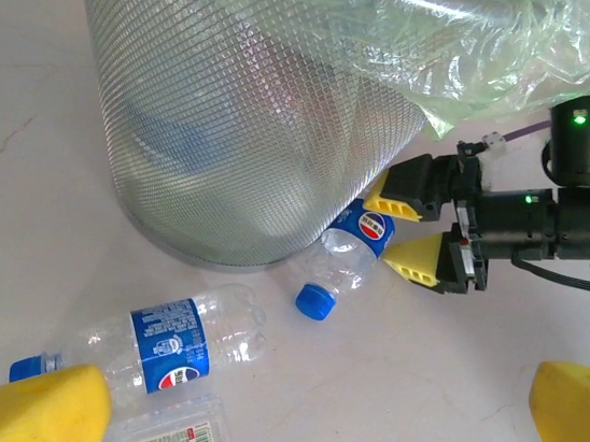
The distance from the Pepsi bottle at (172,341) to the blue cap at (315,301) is 126 mm.
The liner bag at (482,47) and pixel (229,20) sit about 99 mm from each other.
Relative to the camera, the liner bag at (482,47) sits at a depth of 163 mm.
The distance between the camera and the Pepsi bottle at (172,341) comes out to 271 mm.
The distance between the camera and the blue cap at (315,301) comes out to 353 mm.
